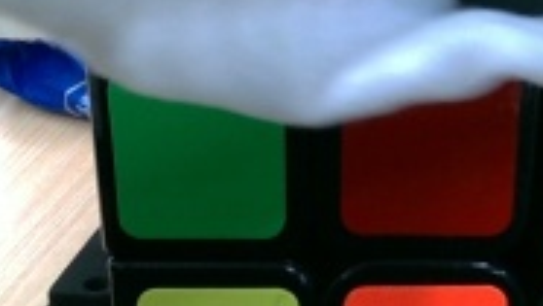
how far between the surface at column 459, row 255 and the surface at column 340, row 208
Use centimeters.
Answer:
approx 1.4 centimetres
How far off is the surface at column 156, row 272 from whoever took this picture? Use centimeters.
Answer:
6.8 centimetres or so.
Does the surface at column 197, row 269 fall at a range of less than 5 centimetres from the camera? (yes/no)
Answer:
No
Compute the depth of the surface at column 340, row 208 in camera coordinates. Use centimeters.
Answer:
6.5 centimetres.
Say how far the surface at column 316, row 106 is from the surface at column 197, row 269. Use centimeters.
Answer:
About 2.2 centimetres.
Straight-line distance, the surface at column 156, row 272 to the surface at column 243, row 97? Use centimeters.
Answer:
~2.1 centimetres
